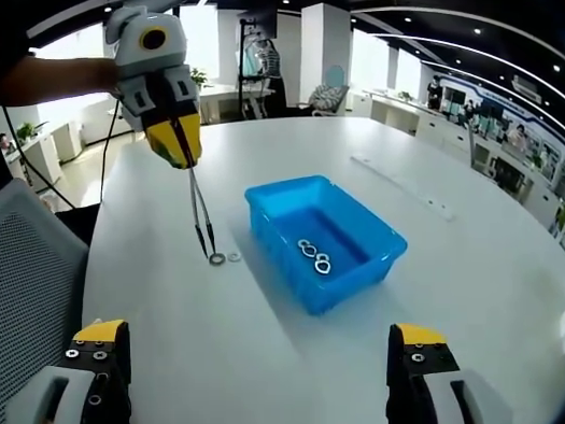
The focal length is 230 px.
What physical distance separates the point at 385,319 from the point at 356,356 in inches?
2.14

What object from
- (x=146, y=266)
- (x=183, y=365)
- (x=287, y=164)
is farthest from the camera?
(x=287, y=164)

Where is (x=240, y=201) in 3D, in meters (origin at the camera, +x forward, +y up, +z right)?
(0.353, 0.016, -0.066)

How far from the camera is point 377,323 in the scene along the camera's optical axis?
7.57 inches

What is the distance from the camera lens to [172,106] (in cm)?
17.6

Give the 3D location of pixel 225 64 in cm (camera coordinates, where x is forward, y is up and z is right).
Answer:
(336.0, 267.1, -94.7)

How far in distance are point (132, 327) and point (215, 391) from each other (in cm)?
10.2

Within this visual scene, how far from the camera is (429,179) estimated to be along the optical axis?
50.9 cm

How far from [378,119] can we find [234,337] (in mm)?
3439

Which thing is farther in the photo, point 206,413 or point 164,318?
point 164,318

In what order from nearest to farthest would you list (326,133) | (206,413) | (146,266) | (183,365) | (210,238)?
1. (206,413)
2. (183,365)
3. (146,266)
4. (210,238)
5. (326,133)

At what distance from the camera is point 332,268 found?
0.814 ft

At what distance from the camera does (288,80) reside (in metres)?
3.95

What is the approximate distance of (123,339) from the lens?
7.7 cm

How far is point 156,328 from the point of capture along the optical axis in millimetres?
167

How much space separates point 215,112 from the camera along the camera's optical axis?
9.164 feet

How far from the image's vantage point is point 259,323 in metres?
0.19

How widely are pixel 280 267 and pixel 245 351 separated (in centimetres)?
9.8

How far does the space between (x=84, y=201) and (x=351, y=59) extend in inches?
194.34

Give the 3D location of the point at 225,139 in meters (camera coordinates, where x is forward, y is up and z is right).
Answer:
(0.622, 0.212, -0.162)

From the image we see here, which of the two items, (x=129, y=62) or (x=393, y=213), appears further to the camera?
(x=393, y=213)

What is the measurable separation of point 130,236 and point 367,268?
0.30 m

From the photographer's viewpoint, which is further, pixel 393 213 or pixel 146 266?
pixel 393 213
